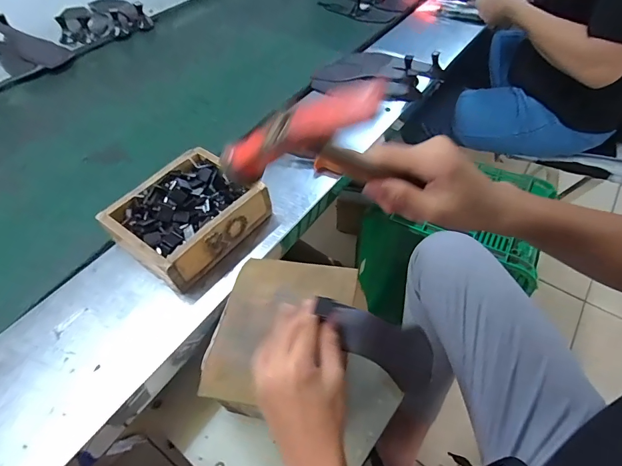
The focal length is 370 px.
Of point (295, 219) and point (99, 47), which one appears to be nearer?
point (295, 219)

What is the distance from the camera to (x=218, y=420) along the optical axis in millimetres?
517

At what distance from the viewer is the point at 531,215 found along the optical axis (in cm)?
32.3

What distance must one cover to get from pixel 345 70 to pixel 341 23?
30.3cm

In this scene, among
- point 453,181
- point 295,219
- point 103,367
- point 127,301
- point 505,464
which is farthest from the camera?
point 295,219

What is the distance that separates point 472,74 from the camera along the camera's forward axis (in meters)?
1.06

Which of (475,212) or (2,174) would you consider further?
(2,174)

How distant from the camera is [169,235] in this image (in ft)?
1.71

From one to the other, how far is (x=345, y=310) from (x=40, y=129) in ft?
2.50

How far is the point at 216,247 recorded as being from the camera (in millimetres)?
515

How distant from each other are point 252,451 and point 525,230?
0.43 m

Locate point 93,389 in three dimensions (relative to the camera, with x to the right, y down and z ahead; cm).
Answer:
(-24.4, 17.7, 44.4)

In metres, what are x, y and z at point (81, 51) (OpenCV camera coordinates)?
(-0.543, -0.434, 0.942)

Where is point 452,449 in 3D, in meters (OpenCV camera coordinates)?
(0.408, 0.623, 1.046)

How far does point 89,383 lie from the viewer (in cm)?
44.8

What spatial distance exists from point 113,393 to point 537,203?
0.49 metres

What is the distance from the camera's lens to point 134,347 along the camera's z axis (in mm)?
476

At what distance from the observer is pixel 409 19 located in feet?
3.14

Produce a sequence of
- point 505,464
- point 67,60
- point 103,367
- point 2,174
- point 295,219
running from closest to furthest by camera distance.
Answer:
point 505,464, point 103,367, point 295,219, point 2,174, point 67,60

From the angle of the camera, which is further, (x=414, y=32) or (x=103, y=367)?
(x=414, y=32)

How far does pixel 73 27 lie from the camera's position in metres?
0.97

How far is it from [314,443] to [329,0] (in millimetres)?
1166

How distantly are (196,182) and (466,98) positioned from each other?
2.229 feet
